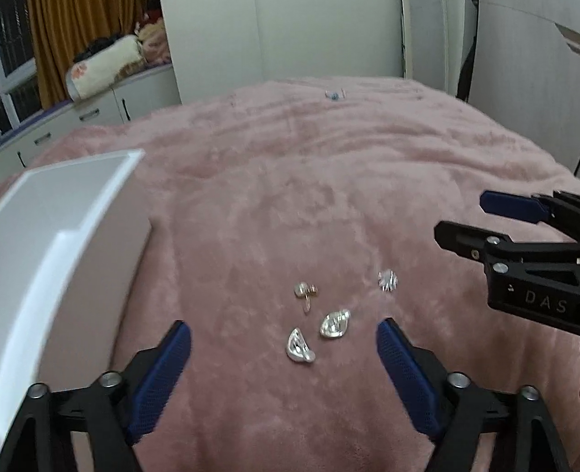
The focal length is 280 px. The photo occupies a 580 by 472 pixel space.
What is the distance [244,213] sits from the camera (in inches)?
12.34

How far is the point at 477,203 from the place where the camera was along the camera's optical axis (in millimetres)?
307

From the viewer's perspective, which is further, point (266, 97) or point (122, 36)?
point (122, 36)

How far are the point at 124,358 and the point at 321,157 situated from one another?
0.352 m

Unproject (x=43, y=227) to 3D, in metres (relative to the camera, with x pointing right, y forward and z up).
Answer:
(-0.312, 0.254, 0.016)

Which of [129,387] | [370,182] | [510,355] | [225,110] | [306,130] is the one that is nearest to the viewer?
[129,387]

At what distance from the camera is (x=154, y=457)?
0.437ft

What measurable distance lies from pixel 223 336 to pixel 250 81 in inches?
47.76

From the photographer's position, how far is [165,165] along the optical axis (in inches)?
15.80

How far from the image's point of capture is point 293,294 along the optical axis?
0.784ft

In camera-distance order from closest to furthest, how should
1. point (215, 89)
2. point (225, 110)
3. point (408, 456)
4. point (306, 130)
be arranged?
point (408, 456) → point (306, 130) → point (225, 110) → point (215, 89)

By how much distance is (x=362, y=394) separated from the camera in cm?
17.6

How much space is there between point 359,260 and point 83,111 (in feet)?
5.413

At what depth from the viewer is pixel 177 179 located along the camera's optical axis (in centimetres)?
37.5

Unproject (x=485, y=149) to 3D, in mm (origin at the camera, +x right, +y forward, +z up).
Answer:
(353, 400, 160)

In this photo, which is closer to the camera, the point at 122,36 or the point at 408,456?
the point at 408,456

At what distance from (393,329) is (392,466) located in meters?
0.129

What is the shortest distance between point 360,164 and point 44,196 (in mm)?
426

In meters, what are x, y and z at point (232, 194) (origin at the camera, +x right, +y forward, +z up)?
(-0.071, 0.341, 0.052)

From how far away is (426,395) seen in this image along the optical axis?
2.61 inches

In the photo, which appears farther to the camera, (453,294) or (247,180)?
(247,180)

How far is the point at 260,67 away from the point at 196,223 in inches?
43.04

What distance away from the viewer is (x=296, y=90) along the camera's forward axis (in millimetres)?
605
